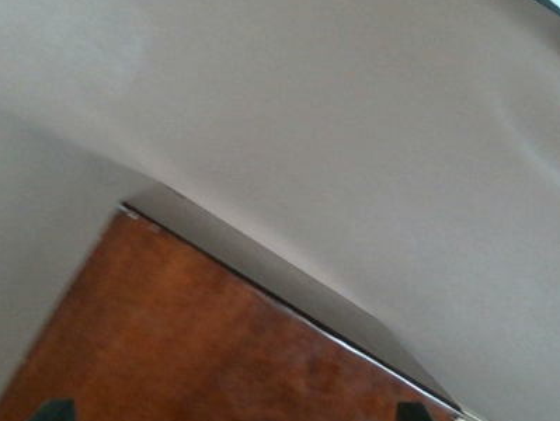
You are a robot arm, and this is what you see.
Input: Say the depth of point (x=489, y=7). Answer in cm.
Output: The camera is 54.7 cm from point (x=489, y=7).
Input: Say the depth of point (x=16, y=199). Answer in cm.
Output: The camera is 51.5 cm from point (x=16, y=199).
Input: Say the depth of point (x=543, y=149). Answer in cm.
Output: The camera is 56.7 cm from point (x=543, y=149).
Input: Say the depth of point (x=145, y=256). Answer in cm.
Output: The camera is 32.3 cm from point (x=145, y=256).
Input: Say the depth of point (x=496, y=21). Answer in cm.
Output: The camera is 54.9 cm from point (x=496, y=21).
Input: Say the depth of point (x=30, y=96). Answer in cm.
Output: The camera is 50.8 cm from point (x=30, y=96).
